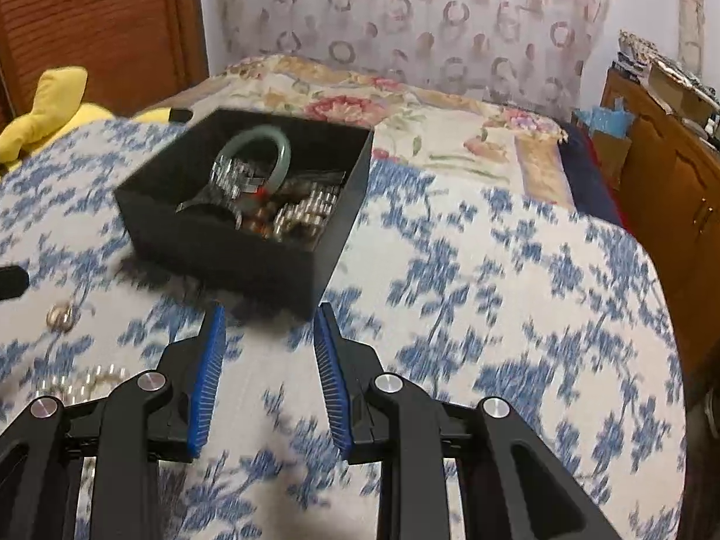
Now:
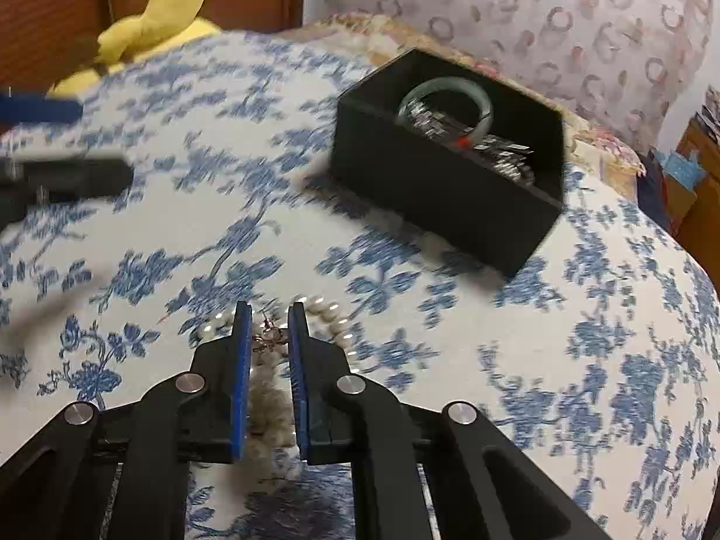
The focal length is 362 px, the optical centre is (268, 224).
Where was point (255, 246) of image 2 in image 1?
[76, 328]
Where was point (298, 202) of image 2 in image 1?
[111, 284]
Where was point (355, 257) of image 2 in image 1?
[150, 325]
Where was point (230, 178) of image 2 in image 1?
[65, 272]
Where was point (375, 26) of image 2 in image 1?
[269, 67]
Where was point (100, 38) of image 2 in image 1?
out of view
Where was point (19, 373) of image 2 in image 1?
out of view
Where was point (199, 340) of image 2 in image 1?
hidden
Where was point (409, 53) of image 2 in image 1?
[213, 113]
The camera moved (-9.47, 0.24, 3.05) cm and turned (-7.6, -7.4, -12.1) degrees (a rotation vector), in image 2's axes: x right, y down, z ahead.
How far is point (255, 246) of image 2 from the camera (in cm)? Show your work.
In image 1: (76, 328)
Lens distortion: too large to triangulate
Depth by eye ≈ 18.5 cm
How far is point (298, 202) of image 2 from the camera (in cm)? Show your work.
In image 1: (111, 284)
Lens distortion: too large to triangulate
Depth by eye ≈ 20.6 cm
